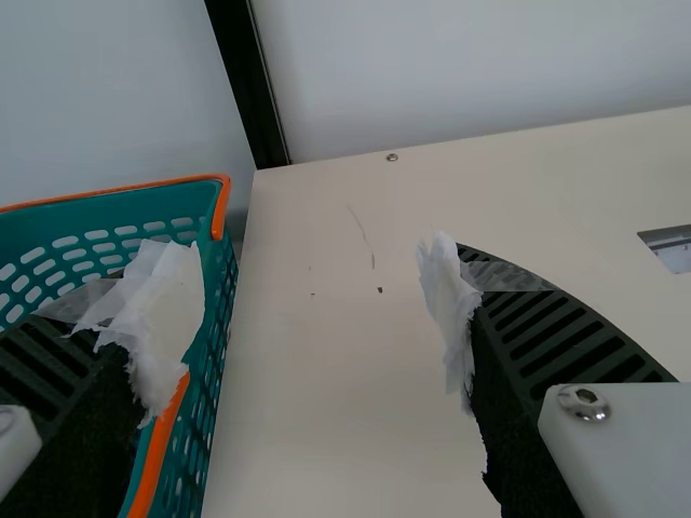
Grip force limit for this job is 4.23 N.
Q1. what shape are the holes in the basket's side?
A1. elongated, rounded slots

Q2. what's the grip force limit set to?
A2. The grip force limit is 4.23 N.

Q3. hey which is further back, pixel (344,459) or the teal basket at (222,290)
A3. teal basket at (222,290)

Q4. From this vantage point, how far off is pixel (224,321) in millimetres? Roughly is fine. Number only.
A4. 329

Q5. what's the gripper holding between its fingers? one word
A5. Nothing

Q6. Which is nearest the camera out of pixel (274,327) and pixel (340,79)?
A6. pixel (274,327)

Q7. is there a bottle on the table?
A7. No, there's no bottle on the table.

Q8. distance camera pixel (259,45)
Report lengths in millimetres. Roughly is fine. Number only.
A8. 407

